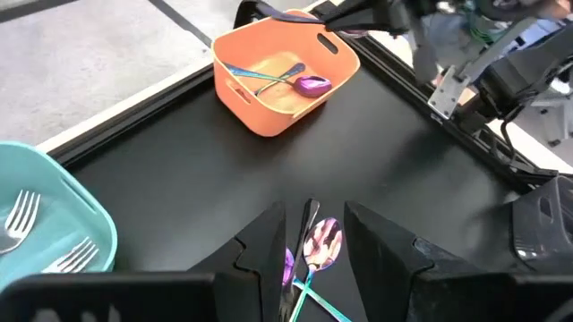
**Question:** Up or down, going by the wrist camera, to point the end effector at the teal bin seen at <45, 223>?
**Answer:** down

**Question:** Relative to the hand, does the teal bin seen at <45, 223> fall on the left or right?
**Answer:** left

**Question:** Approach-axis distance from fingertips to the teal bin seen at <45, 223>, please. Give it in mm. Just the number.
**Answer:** 146

